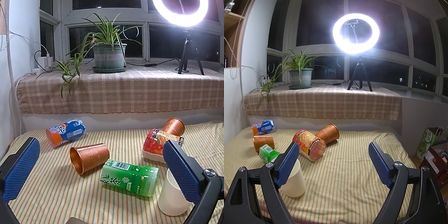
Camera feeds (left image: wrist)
### How wide does the blue-orange bottle at (66,132) measure?
Options: 0.02 m | 0.04 m | 0.06 m
0.06 m

